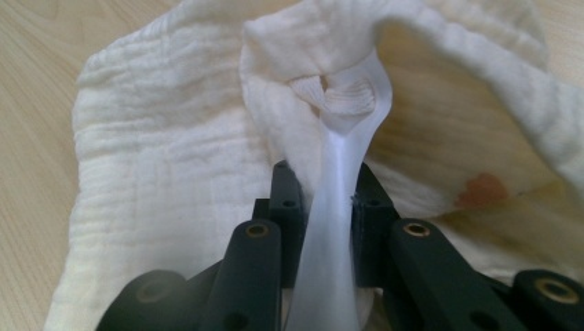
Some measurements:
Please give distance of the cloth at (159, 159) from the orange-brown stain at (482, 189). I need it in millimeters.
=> Approx. 115 millimeters
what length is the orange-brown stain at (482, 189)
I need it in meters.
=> Approx. 0.014 meters
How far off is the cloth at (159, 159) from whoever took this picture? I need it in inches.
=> Approx. 4.7 inches
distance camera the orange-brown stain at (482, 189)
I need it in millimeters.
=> Approx. 92 millimeters
